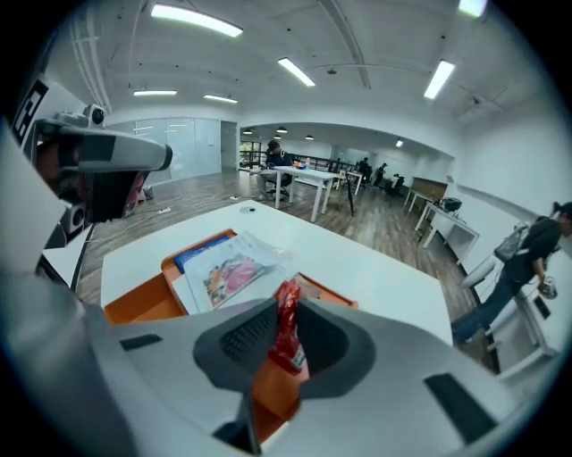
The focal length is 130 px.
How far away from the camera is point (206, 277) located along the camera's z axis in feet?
0.41

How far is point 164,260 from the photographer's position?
155mm

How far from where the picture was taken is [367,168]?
15.692 ft

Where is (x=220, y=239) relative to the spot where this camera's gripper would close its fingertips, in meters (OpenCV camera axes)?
(-0.110, -0.039, 0.114)

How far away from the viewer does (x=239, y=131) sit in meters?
4.83

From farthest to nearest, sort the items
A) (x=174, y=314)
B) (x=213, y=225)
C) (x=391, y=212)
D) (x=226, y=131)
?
(x=226, y=131)
(x=391, y=212)
(x=213, y=225)
(x=174, y=314)

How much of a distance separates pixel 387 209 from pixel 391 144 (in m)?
2.97

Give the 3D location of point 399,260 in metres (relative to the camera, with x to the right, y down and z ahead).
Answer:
(1.548, 0.391, 1.527)

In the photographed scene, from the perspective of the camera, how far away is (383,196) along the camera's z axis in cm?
487.5

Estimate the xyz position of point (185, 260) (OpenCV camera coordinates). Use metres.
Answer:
(-0.143, 0.040, 0.160)

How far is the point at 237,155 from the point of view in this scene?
5.19 meters

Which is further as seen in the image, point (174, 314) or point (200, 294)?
point (174, 314)

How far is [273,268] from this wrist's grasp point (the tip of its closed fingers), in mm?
44

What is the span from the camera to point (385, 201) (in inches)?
167.16

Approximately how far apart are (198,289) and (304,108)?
528.3cm

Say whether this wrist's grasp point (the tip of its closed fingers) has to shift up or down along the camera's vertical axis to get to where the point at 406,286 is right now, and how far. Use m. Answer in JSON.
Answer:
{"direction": "down", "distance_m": 0.083}

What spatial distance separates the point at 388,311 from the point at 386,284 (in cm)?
7.5

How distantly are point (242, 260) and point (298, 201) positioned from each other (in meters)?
2.84

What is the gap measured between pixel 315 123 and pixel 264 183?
303.3 centimetres

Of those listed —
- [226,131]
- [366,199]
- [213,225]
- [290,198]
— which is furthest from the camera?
[226,131]

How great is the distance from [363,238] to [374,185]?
183.21 inches

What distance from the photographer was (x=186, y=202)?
237.8 cm

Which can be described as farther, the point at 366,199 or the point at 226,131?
the point at 226,131

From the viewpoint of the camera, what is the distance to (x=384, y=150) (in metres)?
4.12

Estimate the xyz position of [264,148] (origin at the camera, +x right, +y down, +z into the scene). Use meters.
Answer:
(-1.074, -3.808, 5.538)

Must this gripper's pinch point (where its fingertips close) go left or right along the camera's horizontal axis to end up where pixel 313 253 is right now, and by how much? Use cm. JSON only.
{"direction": "right", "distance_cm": 7.3}

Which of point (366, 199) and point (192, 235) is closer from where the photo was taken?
point (192, 235)
